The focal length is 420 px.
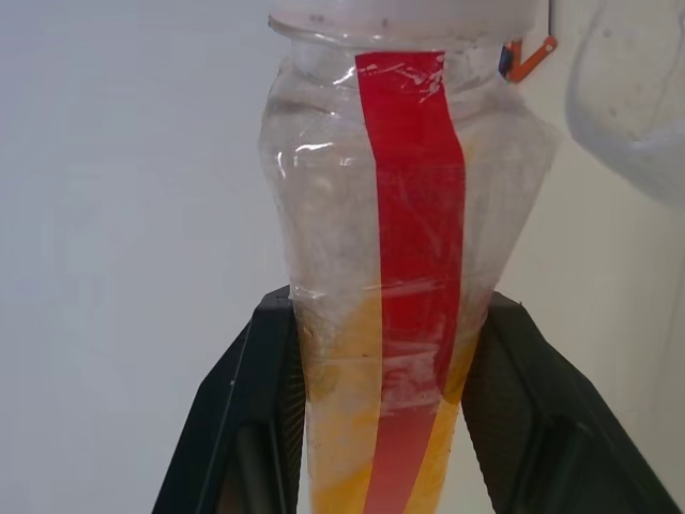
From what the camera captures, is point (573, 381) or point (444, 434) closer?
point (573, 381)

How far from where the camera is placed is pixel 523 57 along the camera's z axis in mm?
478

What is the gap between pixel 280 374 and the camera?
0.064m

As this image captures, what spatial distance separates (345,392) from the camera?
7.8cm

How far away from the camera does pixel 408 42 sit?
0.199ft

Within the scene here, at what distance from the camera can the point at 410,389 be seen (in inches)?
3.03

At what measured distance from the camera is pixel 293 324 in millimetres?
75

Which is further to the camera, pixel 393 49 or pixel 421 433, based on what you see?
pixel 421 433

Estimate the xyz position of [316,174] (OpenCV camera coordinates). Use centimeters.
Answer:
(-0.4, -1.3, 6.3)

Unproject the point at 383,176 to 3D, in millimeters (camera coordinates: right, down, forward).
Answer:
(6, -12, 60)

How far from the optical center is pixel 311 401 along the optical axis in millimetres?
81

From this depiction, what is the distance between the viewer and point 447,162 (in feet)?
0.197

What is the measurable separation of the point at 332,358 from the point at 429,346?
0.017 meters

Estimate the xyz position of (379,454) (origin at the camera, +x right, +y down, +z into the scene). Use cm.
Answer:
(0.7, 4.0, 8.6)

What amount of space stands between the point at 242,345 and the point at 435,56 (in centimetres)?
5.4

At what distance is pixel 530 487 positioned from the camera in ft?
0.219

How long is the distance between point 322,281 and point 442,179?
0.98 inches

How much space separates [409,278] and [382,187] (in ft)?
0.050

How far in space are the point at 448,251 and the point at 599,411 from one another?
3.4 cm

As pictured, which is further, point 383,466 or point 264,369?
point 383,466
